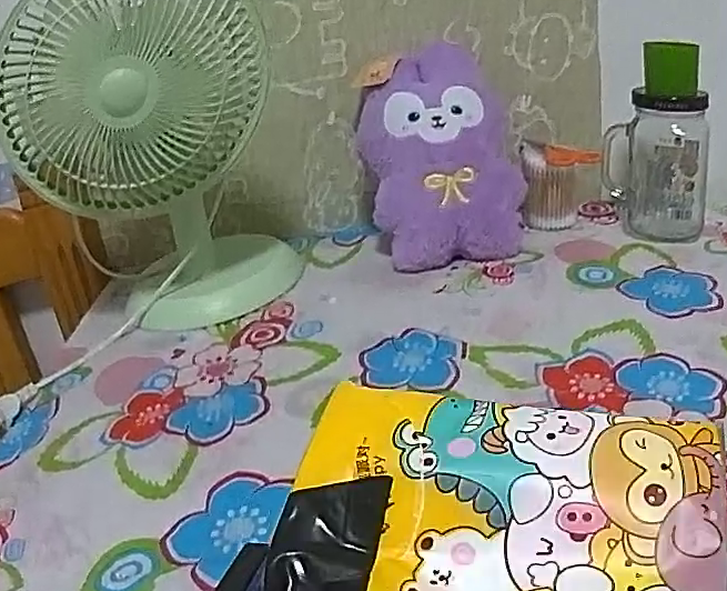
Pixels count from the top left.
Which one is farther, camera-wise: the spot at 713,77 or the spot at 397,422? The spot at 713,77.
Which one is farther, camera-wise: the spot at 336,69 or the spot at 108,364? The spot at 336,69.
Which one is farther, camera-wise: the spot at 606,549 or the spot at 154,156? The spot at 154,156.
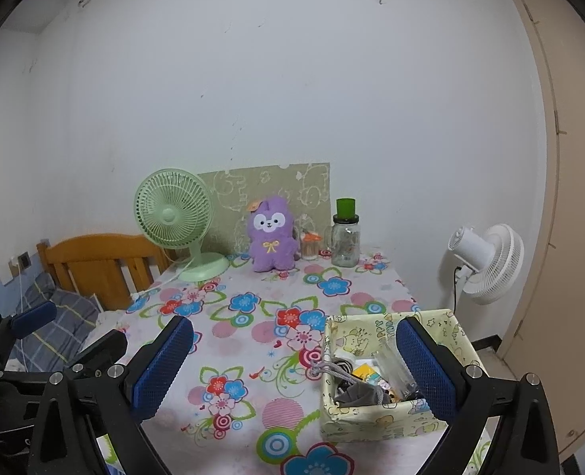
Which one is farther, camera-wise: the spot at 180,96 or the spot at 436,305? The spot at 436,305.
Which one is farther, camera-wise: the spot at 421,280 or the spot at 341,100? The spot at 421,280.
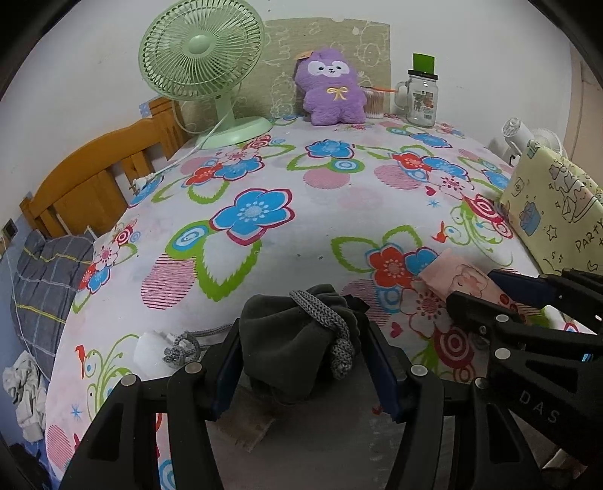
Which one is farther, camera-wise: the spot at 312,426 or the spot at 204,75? The spot at 204,75.
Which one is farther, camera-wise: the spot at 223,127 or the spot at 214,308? The spot at 223,127.
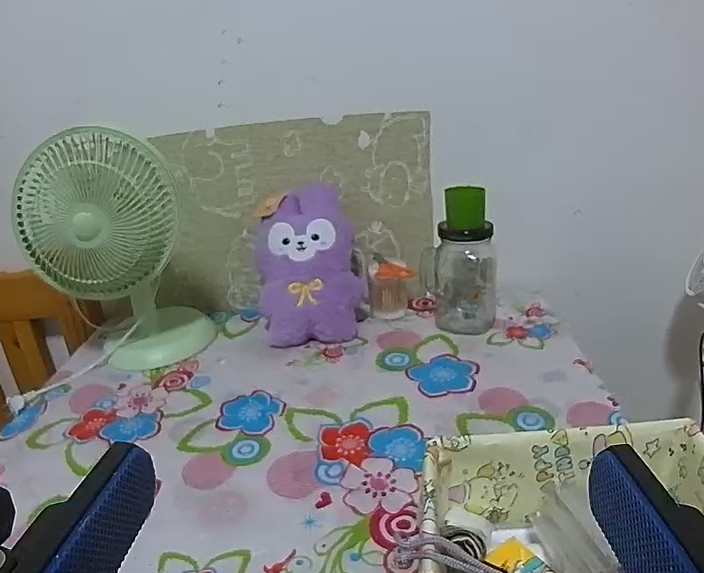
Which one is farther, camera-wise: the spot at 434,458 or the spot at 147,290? The spot at 147,290.
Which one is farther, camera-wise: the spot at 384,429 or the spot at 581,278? The spot at 581,278.
